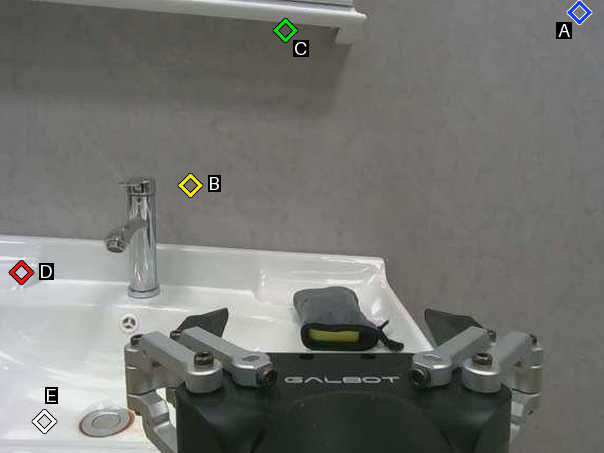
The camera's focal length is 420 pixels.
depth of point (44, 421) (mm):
551
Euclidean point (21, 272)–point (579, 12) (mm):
1030
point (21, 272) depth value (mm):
684
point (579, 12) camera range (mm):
687
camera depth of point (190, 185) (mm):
719
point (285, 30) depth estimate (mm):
677
